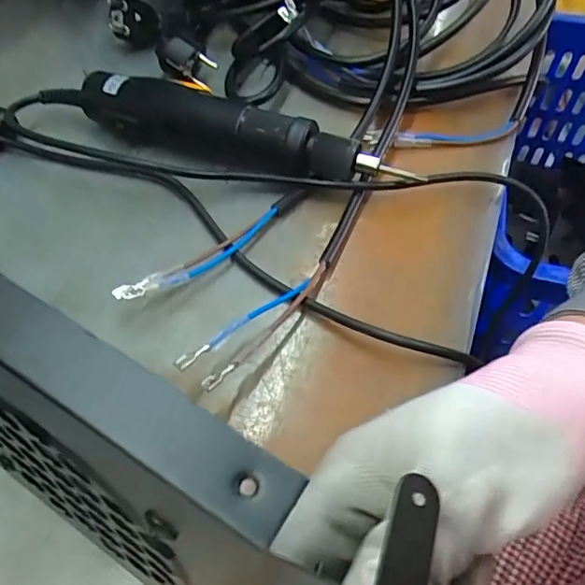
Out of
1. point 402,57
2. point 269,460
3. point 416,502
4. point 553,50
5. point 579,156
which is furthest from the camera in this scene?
point 579,156

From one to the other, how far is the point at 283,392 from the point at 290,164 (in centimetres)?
16.0

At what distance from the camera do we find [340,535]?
15.9 centimetres

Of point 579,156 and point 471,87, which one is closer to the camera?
point 471,87

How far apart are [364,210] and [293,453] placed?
0.576 ft

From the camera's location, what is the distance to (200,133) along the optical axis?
1.198 ft

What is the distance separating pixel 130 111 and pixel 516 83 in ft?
0.985

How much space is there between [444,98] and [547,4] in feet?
0.296

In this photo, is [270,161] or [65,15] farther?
[65,15]

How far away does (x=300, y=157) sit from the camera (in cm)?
34.5

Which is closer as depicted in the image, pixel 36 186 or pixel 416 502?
pixel 416 502

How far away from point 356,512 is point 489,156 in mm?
314

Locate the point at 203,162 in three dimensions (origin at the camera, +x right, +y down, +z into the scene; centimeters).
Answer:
(-6.5, -9.5, 37.9)

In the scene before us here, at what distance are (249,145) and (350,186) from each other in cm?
7.5

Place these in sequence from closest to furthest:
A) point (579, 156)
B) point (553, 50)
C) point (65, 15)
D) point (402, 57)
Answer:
1. point (402, 57)
2. point (65, 15)
3. point (553, 50)
4. point (579, 156)

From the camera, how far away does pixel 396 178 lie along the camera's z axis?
33.6cm

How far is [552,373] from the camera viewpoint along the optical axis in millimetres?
173

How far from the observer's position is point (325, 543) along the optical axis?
15.7cm

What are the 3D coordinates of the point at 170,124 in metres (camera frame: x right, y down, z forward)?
(-0.087, -0.119, 0.371)

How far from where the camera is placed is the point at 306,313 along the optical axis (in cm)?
30.0

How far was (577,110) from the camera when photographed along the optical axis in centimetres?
72.2

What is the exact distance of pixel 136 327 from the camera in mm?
301

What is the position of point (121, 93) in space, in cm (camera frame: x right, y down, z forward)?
(-12.3, -14.2, 37.3)
